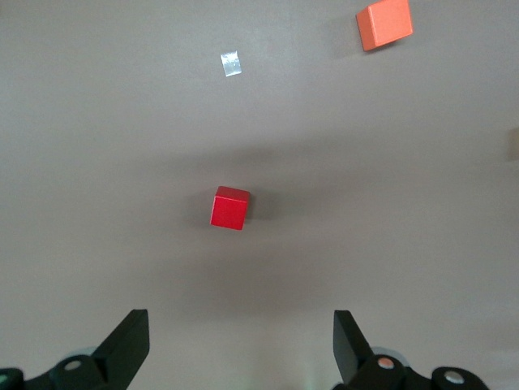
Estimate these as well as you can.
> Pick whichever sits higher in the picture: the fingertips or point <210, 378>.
The fingertips.
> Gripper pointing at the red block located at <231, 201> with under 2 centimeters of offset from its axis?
No.
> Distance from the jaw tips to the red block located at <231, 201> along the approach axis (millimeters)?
Approx. 298 millimeters.
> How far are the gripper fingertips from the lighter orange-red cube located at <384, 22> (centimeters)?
Approx. 39.7 centimeters.
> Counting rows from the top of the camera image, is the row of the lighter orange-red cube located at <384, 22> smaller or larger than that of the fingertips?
Smaller.
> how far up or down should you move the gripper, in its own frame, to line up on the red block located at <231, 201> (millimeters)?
Up 33 millimeters.
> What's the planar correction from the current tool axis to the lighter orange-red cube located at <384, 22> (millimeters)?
Right 163 millimeters; up 261 millimeters.
